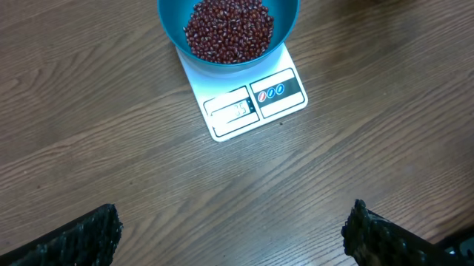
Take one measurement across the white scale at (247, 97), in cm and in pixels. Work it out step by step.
Real size ≈ 15.2 cm
Opposite edges: (195, 97), (291, 59)
Apparent size = √((291 - 195)² + (97 - 59)²) = 103 px
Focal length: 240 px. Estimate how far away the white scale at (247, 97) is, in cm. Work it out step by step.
Depth = focal length · real size / apparent size = 240 · 15.2 / 103 = 35.4 cm
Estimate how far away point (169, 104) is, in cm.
37.1
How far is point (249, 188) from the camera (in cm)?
35.5
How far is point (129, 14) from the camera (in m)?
0.390
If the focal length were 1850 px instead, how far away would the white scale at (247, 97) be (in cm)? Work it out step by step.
Depth = focal length · real size / apparent size = 1850 · 15.2 / 103 = 273.0 cm
